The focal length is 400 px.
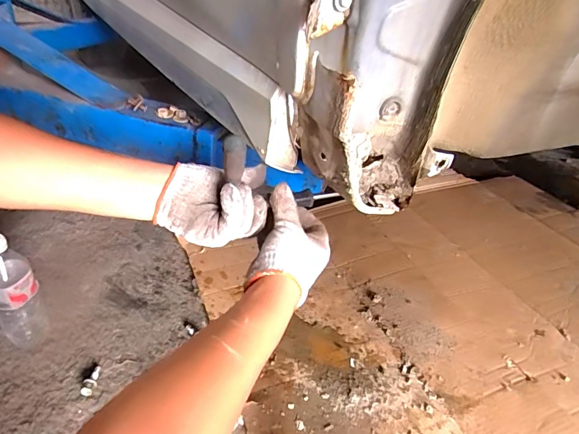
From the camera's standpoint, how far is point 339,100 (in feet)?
1.049

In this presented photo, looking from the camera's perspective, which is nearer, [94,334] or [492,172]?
[94,334]

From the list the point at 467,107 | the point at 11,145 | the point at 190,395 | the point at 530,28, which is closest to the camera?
the point at 190,395

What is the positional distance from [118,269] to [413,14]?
2.434 feet

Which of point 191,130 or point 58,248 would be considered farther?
point 58,248

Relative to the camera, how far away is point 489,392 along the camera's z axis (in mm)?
661

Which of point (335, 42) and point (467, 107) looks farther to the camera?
point (467, 107)

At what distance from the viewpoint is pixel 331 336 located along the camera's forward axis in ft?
2.370

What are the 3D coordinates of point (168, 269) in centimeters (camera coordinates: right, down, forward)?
(-26.5, 11.4, 84.8)

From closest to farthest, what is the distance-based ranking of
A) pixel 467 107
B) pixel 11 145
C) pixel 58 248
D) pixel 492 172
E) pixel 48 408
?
pixel 11 145 < pixel 467 107 < pixel 48 408 < pixel 58 248 < pixel 492 172

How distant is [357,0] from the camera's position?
0.354 m

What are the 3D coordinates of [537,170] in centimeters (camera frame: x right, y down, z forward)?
(77.6, -14.5, 130.4)

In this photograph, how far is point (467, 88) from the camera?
1.488 feet

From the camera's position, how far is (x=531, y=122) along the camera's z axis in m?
0.488

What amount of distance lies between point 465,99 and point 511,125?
7.3 centimetres

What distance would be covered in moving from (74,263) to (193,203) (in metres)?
0.600

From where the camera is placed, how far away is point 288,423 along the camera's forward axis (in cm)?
58.3

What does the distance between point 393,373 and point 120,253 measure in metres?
0.622

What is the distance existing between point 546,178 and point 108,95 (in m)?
1.266

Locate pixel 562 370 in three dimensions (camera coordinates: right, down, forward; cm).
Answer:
(46.3, 26.2, 71.0)

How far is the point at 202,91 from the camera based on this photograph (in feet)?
1.855

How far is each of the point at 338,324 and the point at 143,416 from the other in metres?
0.514

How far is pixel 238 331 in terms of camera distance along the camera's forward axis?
0.346 metres
